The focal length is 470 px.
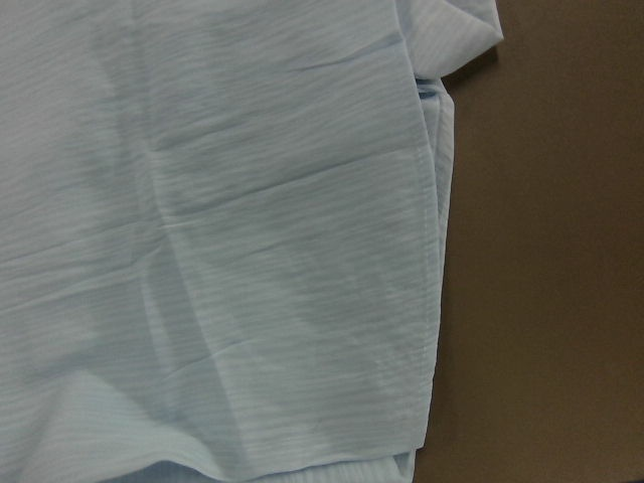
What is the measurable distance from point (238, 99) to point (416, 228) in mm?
124

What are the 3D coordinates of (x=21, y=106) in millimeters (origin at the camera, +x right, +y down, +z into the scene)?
(-192, -85, 295)

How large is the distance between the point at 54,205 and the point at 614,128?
316mm

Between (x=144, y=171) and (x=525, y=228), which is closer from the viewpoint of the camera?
(x=525, y=228)

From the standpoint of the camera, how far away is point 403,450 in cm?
23.2

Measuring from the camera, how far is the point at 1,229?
0.294 m

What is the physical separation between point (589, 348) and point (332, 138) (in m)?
0.166

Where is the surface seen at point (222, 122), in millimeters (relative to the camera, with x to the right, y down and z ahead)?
(-57, -67, 266)

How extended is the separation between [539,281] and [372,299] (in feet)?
0.273

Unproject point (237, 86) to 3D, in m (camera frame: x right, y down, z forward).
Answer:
(-0.049, -0.088, 0.266)

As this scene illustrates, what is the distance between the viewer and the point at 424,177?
243 millimetres

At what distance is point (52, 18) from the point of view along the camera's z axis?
11.52 inches

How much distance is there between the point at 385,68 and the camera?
244 millimetres

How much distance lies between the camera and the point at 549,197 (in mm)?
232

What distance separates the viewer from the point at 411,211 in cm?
24.4

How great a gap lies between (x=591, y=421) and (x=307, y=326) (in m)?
0.145

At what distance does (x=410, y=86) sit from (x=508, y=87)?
50 mm

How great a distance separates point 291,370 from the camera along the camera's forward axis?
0.249 meters

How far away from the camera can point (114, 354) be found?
0.271 metres

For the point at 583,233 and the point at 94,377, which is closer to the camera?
the point at 583,233
